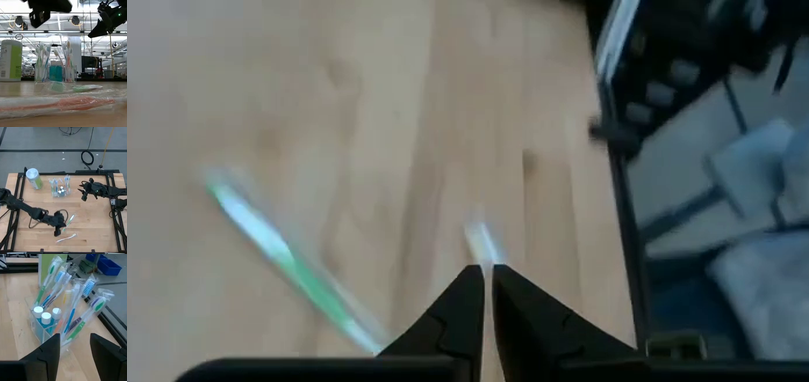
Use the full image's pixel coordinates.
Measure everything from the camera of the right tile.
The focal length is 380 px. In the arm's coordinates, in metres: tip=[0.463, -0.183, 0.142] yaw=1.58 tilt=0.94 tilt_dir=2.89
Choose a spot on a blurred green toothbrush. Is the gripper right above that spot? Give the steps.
Blurred green toothbrush: pixel (291, 269)
Going straight down, the gripper lands at: (389, 360)
Gap right in the image: about -0.064 m
Gap up in the image: about 0.048 m
Image right, in the arm's axes = (cos(yaw), sin(yaw)) = (cos(1.58), sin(1.58)) = (-0.009, 1.000)
Image up, in the arm's axes = (-sin(yaw), cos(yaw)) = (-1.000, -0.009)
Move = gap right * image right + gap up * image up = -0.064 * (-0.009, 1.000) + 0.048 * (-1.000, -0.009) = (-0.047, -0.064) m
Target = tip + move = (0.463, -0.183) + (-0.047, -0.064) = (0.416, -0.247) m
Distance to move = sqrt((-0.047)^2 + (-0.064)^2) = 0.079 m
Lined up (within 0.02 m)? 0.079 >= 0.02, so no
